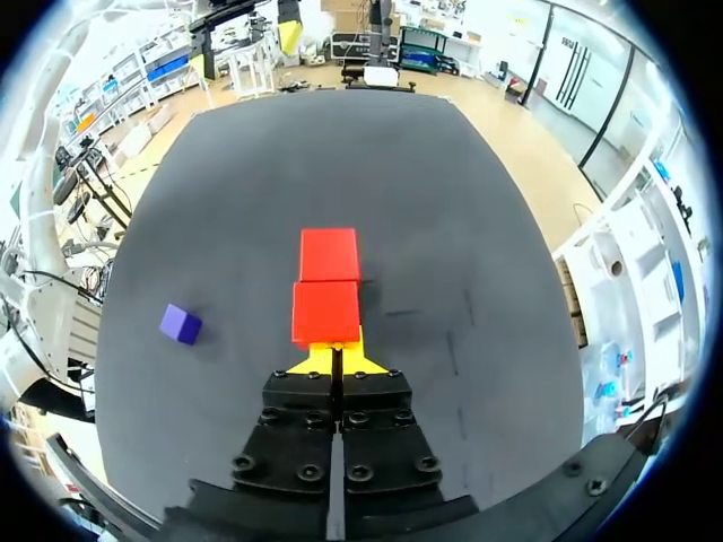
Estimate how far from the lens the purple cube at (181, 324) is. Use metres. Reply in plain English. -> The distance from the camera to the purple cube at (181, 324) comes out to 0.183 m.
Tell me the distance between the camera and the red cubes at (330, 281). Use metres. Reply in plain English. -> The distance between the lens and the red cubes at (330, 281) is 0.114 m.
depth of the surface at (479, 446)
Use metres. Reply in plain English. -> The surface at (479, 446) lies at roughly 0.157 m from the camera.
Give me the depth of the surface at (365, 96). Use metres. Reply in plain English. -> From where the picture was taken, the surface at (365, 96) is about 0.455 m away.
